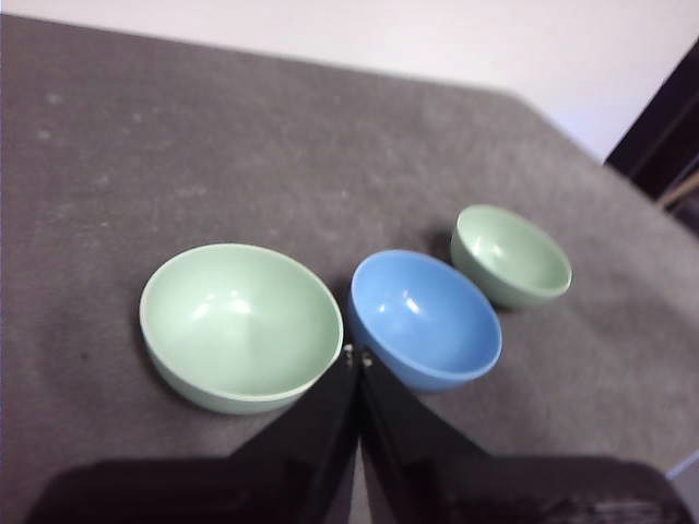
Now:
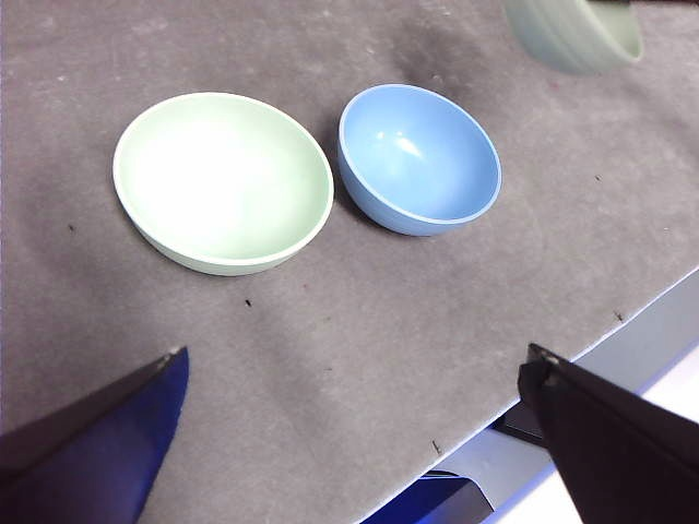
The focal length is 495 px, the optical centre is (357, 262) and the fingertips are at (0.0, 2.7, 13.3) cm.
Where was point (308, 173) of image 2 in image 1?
[320, 319]
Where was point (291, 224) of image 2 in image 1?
[299, 366]
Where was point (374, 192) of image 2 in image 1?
[380, 341]
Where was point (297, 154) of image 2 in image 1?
[311, 302]
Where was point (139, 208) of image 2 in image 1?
[156, 341]
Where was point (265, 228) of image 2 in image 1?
[273, 369]
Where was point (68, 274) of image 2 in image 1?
[71, 402]
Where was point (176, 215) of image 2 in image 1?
[188, 351]
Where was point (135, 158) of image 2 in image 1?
[162, 296]
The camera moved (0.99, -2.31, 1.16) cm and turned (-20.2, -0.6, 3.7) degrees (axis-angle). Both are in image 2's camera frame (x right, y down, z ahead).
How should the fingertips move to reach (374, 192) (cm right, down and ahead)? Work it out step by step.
Same point in image 1: (380, 341)
Lens distortion: small
Without the rotation = (380, 341) rotated by (20.2, 0.6, -3.7) degrees = (385, 163)
Shift in y = 163 - 192 = -29 px
Pixels from centre = 163 - 262 = -99 px
Depth = (focal length × move down - pixels from centre × move ahead) / shift = (495 × (-2.31) - (-99) × 1.16) / (-29) = (-1143.45 - (-114.84)) / (-29) = -1028.61 / (-29) = 35.5 cm
Right of the camera = (x - centre x) × depth / focal length = (374 - 357) × 35.5 / 495 = 1.2 cm
Down from the camera = (y - centre y) × depth / focal length = (192 - 262) × 35.5 / 495 = -5.0 cm
From the fingertips = (right, down, depth) - fingertips = (1.2, -5.0, 35.5) - (0.0, 2.7, 13.3) = (1.2, -7.7, 22.2) cm
If I closed now, would that point be between the fingertips? no
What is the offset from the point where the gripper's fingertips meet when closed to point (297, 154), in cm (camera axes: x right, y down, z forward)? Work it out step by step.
Same point in image 1: (311, 302)
Lens distortion: small
Without the rotation = (311, 302) rotated by (20.2, 0.6, -3.7) degrees = (312, 127)
Shift in y = 127 - 154 = -27 px
Pixels from centre = 127 - 262 = -135 px
Depth = (focal length × move down - pixels from centre × move ahead) / shift = (495 × (-2.31) - (-135) × 1.16) / (-27) = (-1143.45 - (-156.6)) / (-27) = -986.85 / (-27) = 36.6 cm
Right of the camera = (x - centre x) × depth / focal length = (297 - 357) × 36.6 / 495 = -4.4 cm
Down from the camera = (y - centre y) × depth / focal length = (154 - 262) × 36.6 / 495 = -8.0 cm
From the fingertips = (right, down, depth) - fingertips = (-4.4, -8.0, 36.6) - (0.0, 2.7, 13.3) = (-4.4, -10.7, 23.3) cm
If I closed now, would that point be between the fingertips? no
